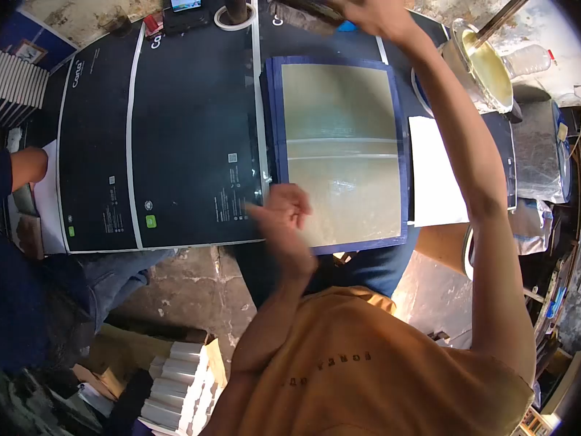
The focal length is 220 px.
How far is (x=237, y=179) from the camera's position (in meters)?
0.395

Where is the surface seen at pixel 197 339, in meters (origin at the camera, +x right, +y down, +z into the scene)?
(-0.677, 0.896, 1.358)

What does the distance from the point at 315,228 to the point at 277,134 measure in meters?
0.149

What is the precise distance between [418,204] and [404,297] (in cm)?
134.7

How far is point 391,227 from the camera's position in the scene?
0.338m

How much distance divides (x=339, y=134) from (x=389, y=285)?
411 mm

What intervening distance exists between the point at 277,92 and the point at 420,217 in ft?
1.264

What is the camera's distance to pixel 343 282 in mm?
535

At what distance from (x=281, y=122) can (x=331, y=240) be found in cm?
19.0

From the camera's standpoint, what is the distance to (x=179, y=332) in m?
1.340

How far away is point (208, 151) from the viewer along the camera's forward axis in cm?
38.2

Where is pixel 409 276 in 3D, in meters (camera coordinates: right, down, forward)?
(0.880, 0.431, 1.437)

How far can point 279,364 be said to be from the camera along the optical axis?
0.276m

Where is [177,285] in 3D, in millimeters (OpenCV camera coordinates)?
(-738, 442, 1273)

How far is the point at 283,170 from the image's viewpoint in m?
0.315

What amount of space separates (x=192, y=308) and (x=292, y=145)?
54.98 inches

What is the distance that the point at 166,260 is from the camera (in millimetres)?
1228

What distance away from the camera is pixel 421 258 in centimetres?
141.4
